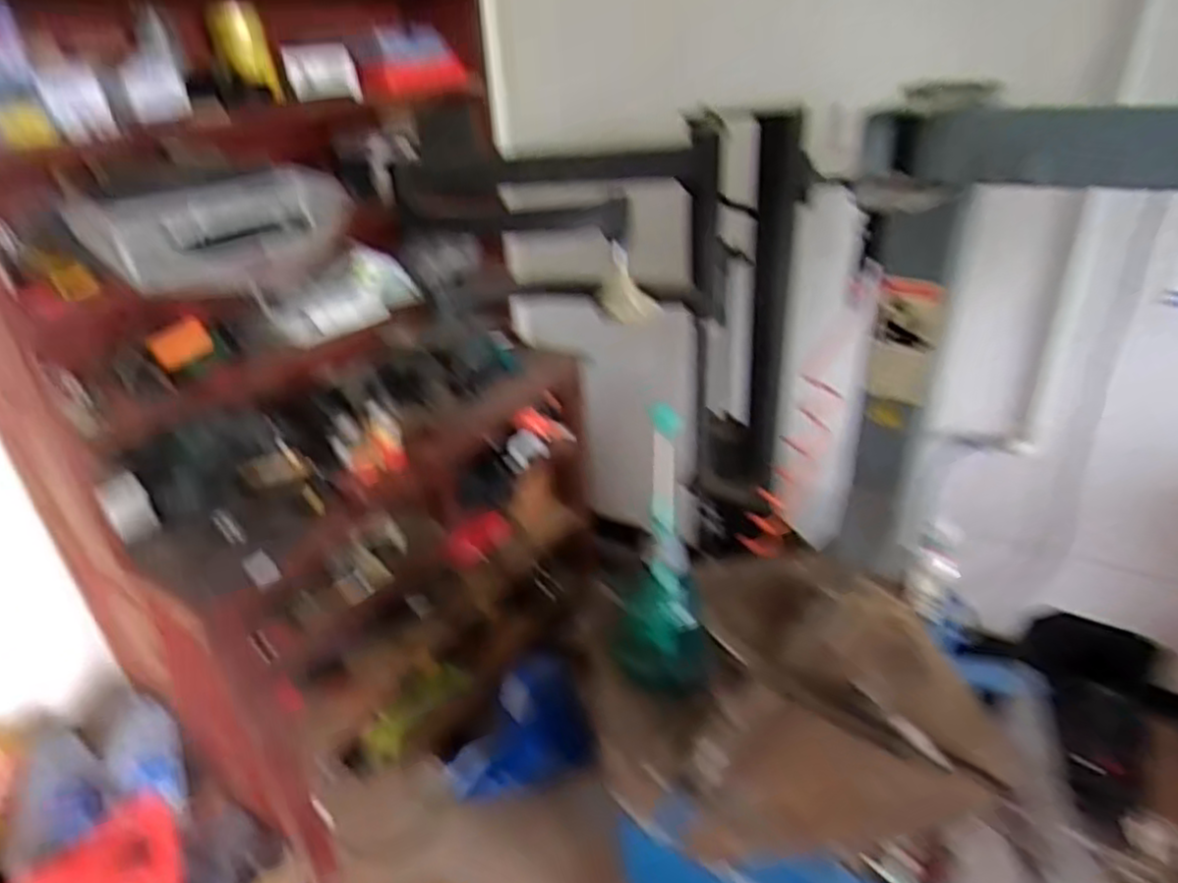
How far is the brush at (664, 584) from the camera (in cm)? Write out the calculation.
Edges: (651, 410), (681, 694)
Physical size across the view ≈ 37.2 cm
Size in pixels = √((681 - 651)² + (694 - 410)²) = 286 px
Focal length ≈ 730 px
Depth = focal length · physical size / size in pixels = 730 · 37.2 / 286 = 95.0 cm
